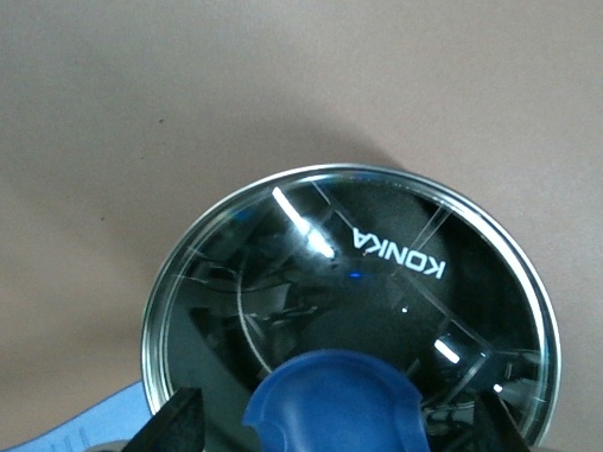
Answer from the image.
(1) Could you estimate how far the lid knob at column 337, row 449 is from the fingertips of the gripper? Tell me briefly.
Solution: The distance from the fingertips to the lid knob at column 337, row 449 is 2.4 cm.
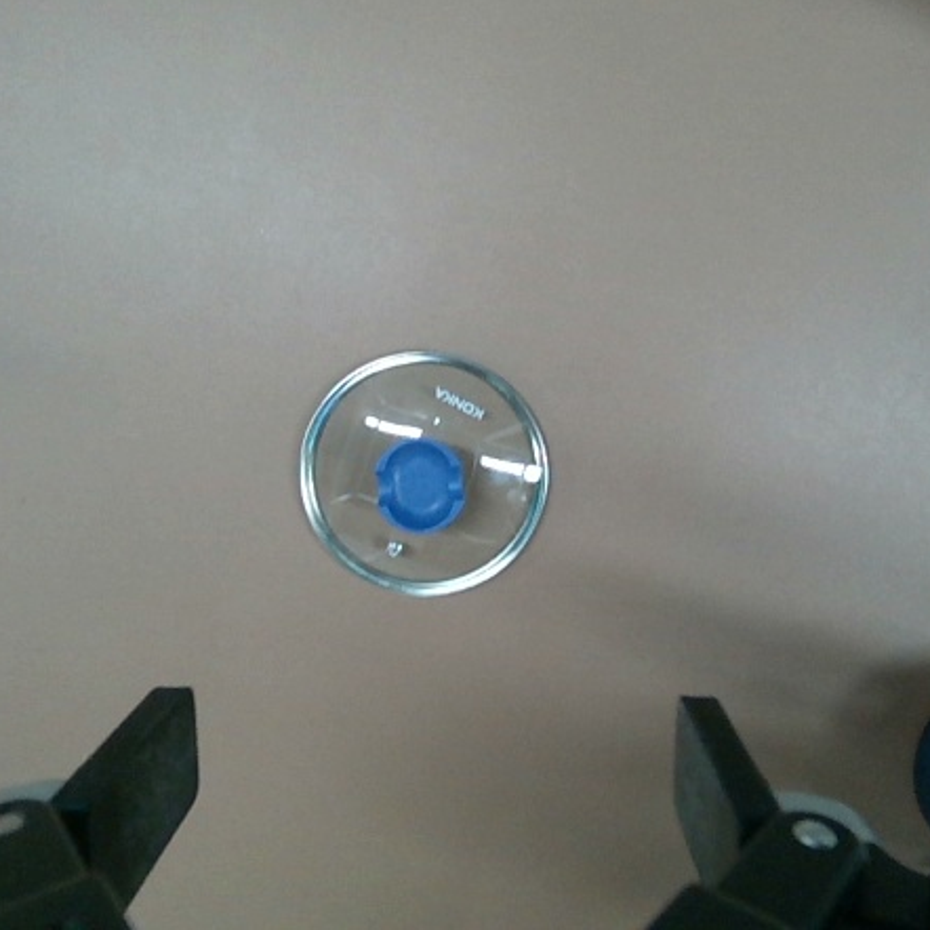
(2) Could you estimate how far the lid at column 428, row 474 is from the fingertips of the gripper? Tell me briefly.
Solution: The distance from the fingertips to the lid at column 428, row 474 is 35.9 cm.
